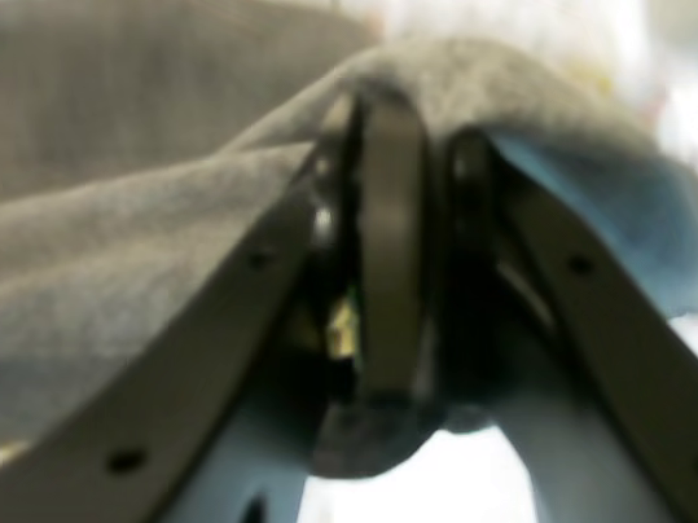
I want to know how far the surface at [499, 277] is from the camera. Use centimetres. Answer: ~8.7 centimeters.
So how far away from us is the surface at [613, 21] in this picture? Use centimetres. Answer: ~29.1 centimeters.
the surface at [588, 404] or the surface at [12, 16] nearer to camera Answer: The surface at [588, 404].
Which is farther from the spot the photo was taken from, the surface at [323, 184] or the surface at [198, 364]? Answer: The surface at [323, 184].
how far the surface at [588, 404] from the surface at [323, 184]
Use centimetres. Answer: ~4.7 centimeters.
Could you work out the distance between the surface at [12, 16] and the surface at [139, 400]? Use centimetres. Answer: ~28.0 centimeters.
Guess how far the surface at [139, 400] is from the lens. Use centimetres. Answer: ~6.9 centimeters.
